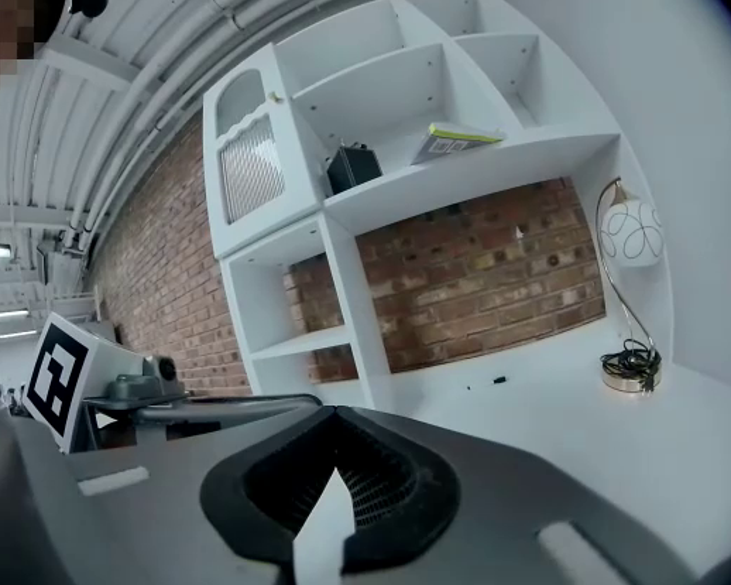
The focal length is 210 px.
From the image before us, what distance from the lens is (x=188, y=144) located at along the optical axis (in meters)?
0.92

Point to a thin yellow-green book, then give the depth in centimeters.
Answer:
(459, 142), 30.5 centimeters

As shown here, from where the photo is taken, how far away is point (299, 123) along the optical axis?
1.368 feet

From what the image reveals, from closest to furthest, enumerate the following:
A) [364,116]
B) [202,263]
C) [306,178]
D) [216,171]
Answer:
1. [306,178]
2. [216,171]
3. [364,116]
4. [202,263]

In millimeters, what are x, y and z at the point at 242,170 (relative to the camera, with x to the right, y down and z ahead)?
(-295, -305, 432)

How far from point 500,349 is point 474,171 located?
0.50 metres

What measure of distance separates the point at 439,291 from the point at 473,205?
0.28 metres

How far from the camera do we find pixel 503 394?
46.9 cm

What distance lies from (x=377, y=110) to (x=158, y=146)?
1.75m

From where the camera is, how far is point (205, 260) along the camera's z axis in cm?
87.4

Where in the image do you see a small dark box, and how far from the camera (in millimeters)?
[350, 166], 408 millimeters

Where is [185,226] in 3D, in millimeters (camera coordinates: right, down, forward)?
(-978, -375, 911)

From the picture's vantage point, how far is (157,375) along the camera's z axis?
10.0 centimetres

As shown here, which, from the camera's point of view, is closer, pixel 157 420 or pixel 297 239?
pixel 157 420

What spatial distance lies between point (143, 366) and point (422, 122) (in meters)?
0.82

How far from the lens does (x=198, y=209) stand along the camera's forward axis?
88.2 cm

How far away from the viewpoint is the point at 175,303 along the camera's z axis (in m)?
0.95

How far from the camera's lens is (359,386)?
0.62 m

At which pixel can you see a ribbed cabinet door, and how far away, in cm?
[251,160], 42.4 cm

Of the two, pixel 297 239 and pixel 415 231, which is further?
pixel 415 231
